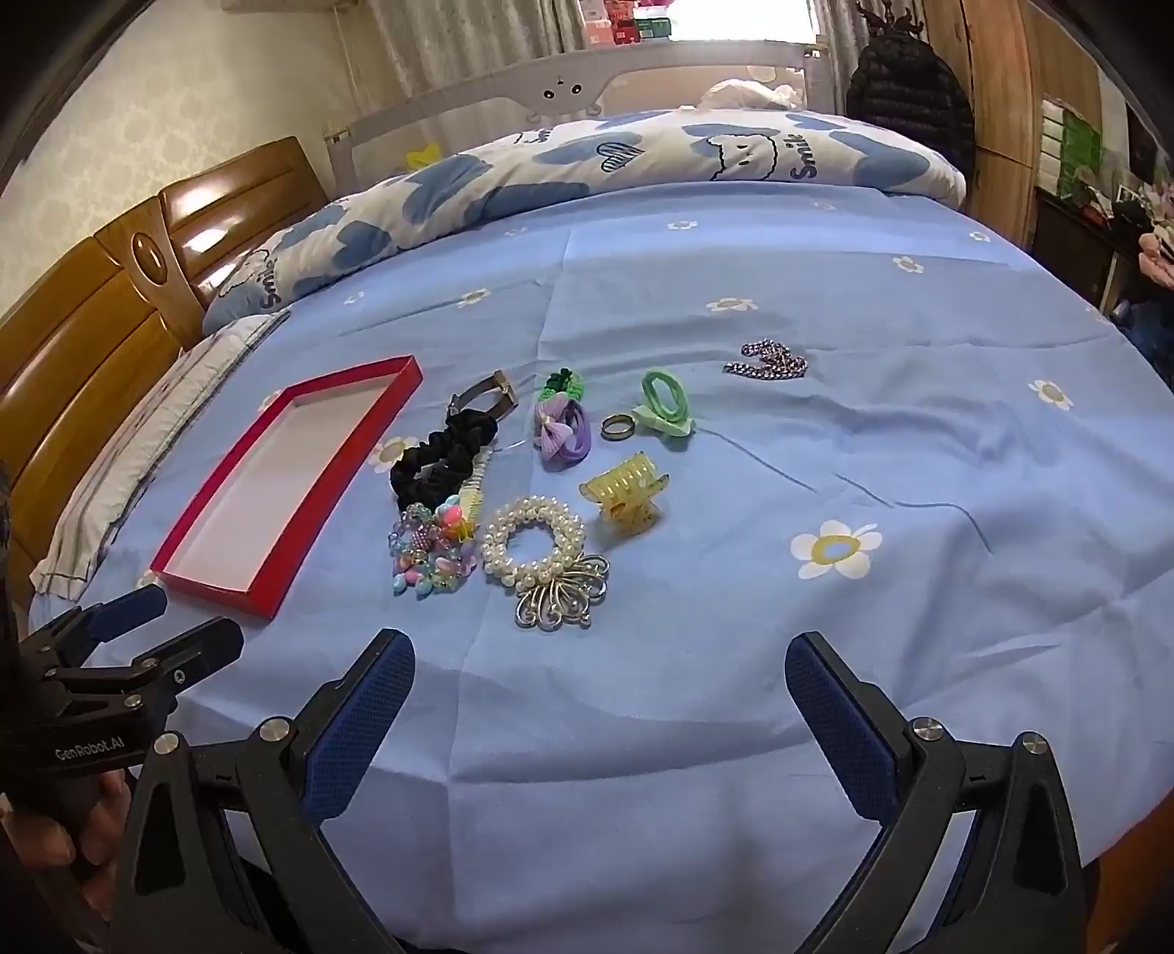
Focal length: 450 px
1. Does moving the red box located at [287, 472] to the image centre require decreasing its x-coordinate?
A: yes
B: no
B
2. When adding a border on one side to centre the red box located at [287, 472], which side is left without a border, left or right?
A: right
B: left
A
